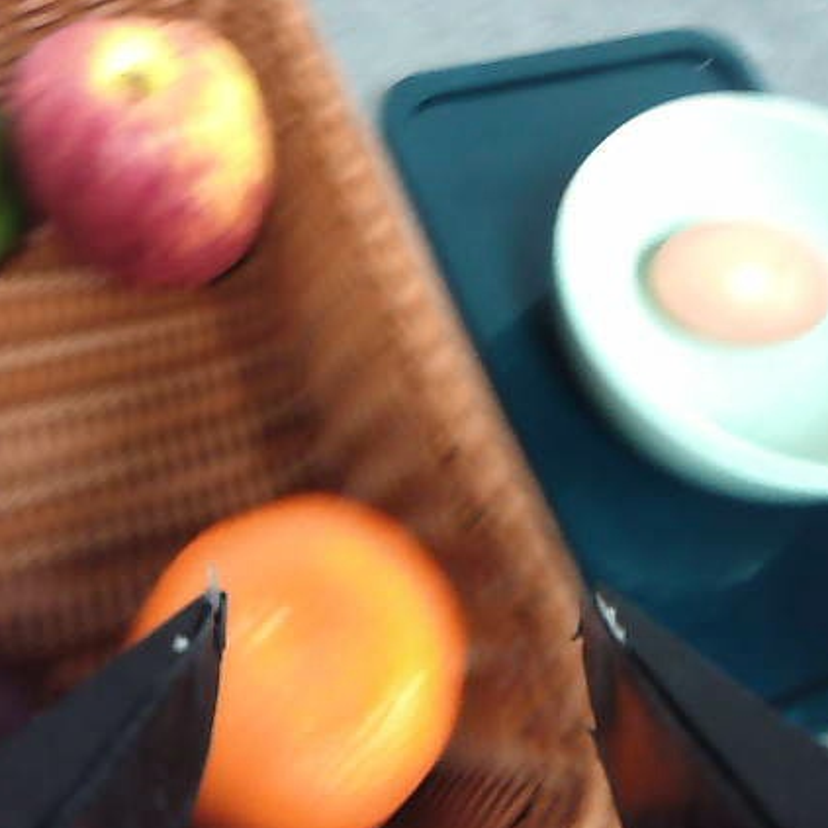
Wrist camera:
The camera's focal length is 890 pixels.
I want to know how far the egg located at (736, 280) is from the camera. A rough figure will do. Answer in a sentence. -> It's about 32 cm away.
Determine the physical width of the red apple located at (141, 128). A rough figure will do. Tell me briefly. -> About 7 cm across.
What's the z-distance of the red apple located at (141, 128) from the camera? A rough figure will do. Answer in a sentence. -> The camera is 23 cm from the red apple located at (141, 128).
